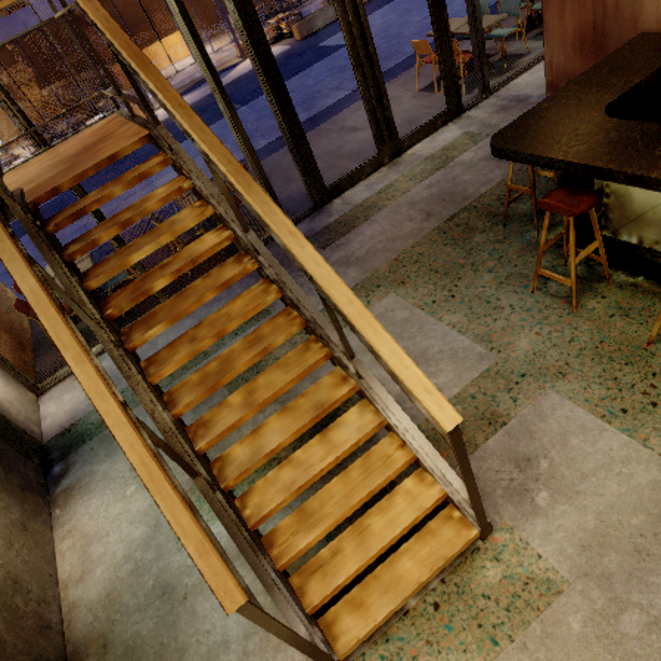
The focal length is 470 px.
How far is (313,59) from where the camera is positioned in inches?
616

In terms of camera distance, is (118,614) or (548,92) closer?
(118,614)

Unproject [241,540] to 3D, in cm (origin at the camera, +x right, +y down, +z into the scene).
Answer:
(-51, 121, 267)

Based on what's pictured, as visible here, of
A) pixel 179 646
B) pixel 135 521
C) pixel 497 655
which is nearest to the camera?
pixel 497 655

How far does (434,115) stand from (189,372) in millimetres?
5413

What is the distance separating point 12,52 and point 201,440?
1095 inches

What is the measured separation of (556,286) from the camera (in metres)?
4.26

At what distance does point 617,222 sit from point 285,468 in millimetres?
3432

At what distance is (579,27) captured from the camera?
5.94 metres

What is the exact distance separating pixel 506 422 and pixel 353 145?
20.7ft

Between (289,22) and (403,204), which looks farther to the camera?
(289,22)

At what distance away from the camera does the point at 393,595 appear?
108 inches

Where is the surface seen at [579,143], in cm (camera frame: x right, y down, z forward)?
(187, -139, 357)

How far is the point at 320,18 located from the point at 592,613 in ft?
68.8

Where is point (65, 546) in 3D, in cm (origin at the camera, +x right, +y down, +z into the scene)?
(-235, 193, 416)

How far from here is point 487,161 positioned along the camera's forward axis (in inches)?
248

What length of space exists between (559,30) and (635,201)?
3.72 m

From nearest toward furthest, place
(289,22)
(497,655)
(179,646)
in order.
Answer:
1. (497,655)
2. (179,646)
3. (289,22)

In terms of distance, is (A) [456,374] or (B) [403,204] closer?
(A) [456,374]

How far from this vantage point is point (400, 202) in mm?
6356

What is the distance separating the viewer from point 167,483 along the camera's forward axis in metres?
2.05

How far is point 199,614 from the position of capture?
3.26m

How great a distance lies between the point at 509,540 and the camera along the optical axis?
287 centimetres
